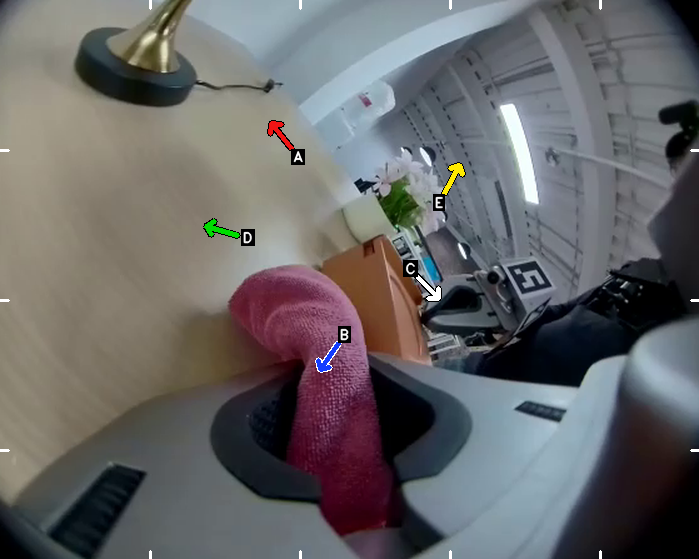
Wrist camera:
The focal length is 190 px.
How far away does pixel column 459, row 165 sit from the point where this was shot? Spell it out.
Three hundred seventy-four centimetres.
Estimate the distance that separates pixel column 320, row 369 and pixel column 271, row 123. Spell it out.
Thirty-nine centimetres.
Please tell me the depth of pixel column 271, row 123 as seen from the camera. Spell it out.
Twenty-six centimetres.
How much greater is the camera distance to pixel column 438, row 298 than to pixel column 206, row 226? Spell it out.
Fourteen centimetres.
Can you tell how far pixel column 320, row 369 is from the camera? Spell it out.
Eight centimetres.
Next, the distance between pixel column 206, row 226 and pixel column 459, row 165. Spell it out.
Five hundred twenty-eight centimetres.
